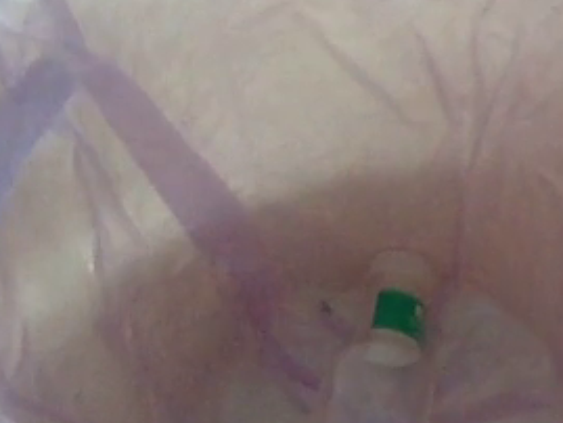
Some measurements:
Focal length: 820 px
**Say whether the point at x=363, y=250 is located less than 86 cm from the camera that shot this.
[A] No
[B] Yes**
[B]

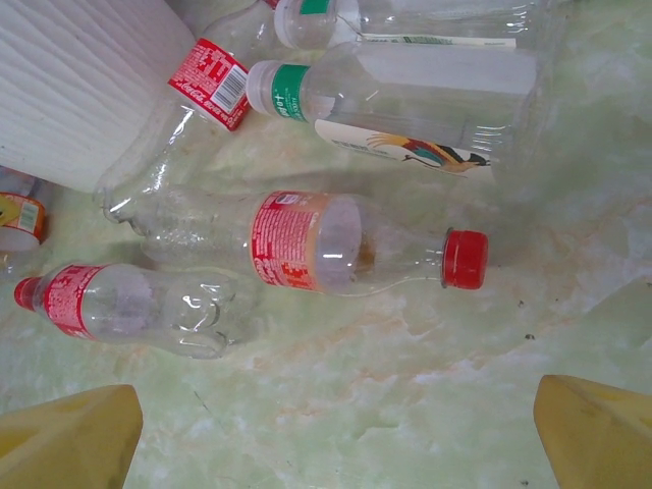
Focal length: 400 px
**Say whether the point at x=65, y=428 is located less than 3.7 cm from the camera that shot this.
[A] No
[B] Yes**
[A]

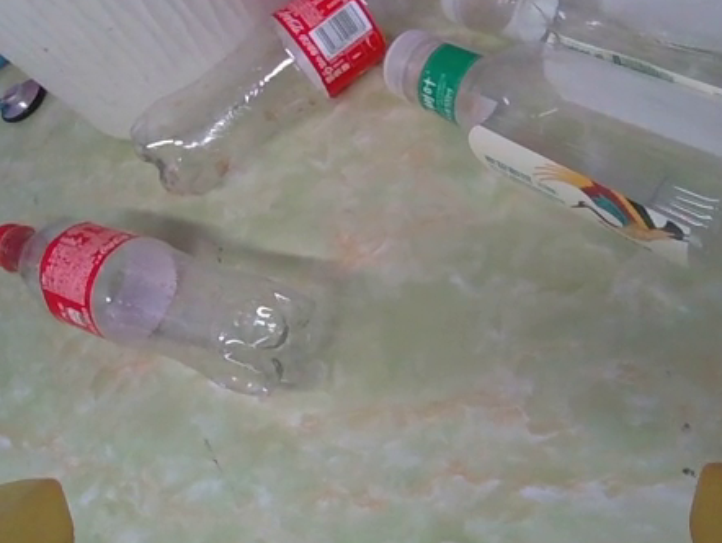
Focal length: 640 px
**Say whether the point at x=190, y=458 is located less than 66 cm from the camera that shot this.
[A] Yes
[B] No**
[A]

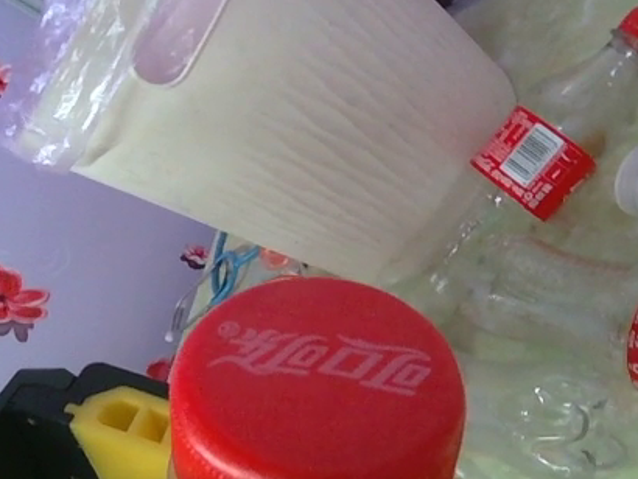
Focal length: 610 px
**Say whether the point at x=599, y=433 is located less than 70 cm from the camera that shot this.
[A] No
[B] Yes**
[B]

